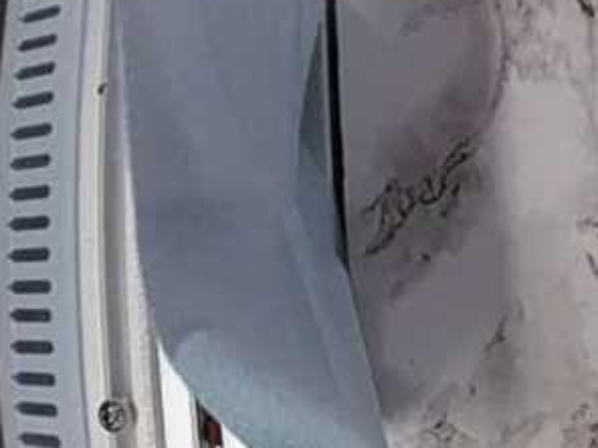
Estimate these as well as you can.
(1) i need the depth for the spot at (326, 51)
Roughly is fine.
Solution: Approximately 21 centimetres.
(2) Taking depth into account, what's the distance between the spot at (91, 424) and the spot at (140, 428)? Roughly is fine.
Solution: Approximately 2 centimetres.
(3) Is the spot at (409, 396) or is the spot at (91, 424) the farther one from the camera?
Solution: The spot at (91, 424).
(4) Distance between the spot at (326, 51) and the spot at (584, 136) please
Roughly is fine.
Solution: Approximately 8 centimetres.
